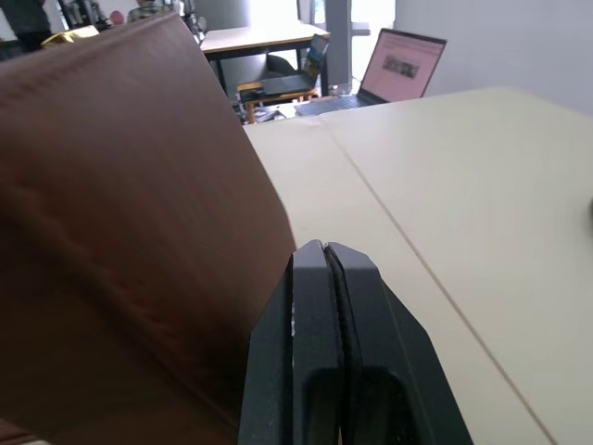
How far off is the surface at (521, 422) from whoever took this picture? No need to be exact. Reply in plain English.
The depth of the surface at (521, 422) is 21cm.
I'd like to know how much farther the surface at (321, 142) is than the surface at (188, 373) from where the camera is. No need to be exact. Reply in plain English.
The camera's distance to the surface at (321, 142) is greater than its distance to the surface at (188, 373) by 50cm.
Which is nearer to the camera, would you say: the surface at (297, 282) or the surface at (486, 349)? Reply in plain English.
Looking at the surface at (297, 282) and the surface at (486, 349), what sits nearer the lens is the surface at (297, 282).
What distance is there between the surface at (521, 422) and the surface at (170, 286)? No need to be exact. Reply in plain English.
The actual distance between the surface at (521, 422) and the surface at (170, 286) is close to 23cm.
Camera-to-surface at (217, 387) range? No need to be exact. Reply in plain English.
From the lens, the surface at (217, 387) is about 7cm away.
The surface at (170, 286) is how far from the camera? No need to be exact. Reply in plain English.
The surface at (170, 286) has a depth from the camera of 7cm.
